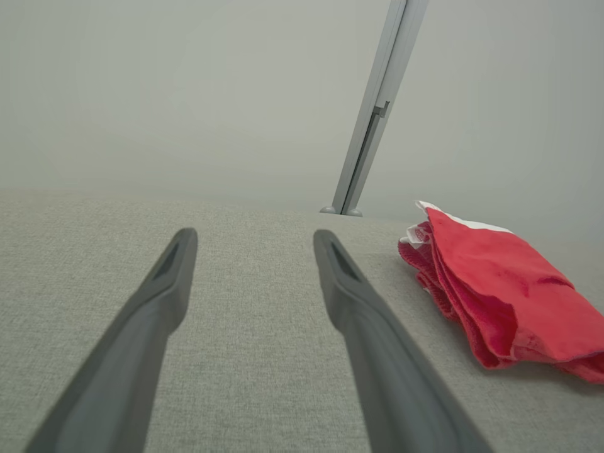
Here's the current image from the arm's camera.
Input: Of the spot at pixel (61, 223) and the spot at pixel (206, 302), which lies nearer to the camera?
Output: The spot at pixel (206, 302) is closer to the camera.
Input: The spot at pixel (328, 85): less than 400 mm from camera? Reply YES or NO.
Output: NO
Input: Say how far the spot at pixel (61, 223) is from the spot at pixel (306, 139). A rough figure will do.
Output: Straight line: 507 mm.
